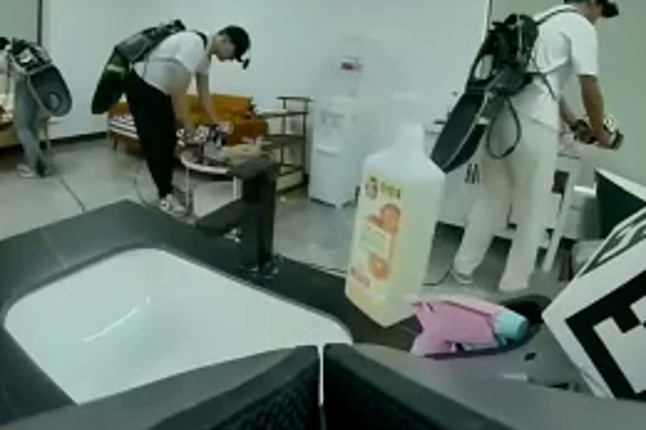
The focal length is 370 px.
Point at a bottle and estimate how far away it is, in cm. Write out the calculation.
Pixel: (401, 185)
Endpoints: (356, 216), (432, 229)
Span in the image = sqrt((432 - 356)**2 + (229 - 216)**2) = 77 px
Actual span ~ 10.4 cm
Distance = focal length * actual span / span in the image = 370 * 10.4 / 77 = 50.0 cm
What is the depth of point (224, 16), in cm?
353.2
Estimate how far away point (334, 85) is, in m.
2.841
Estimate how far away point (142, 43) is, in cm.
215.3
